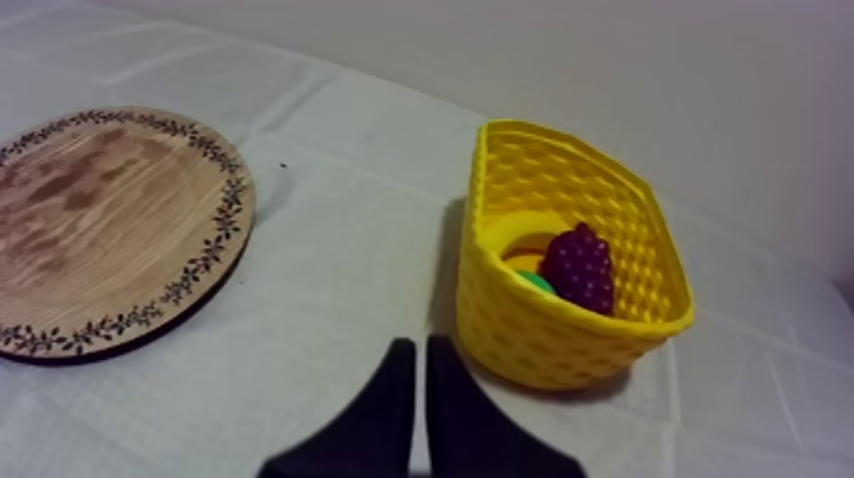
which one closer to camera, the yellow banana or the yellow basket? The yellow basket
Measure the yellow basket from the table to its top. 10.4 centimetres
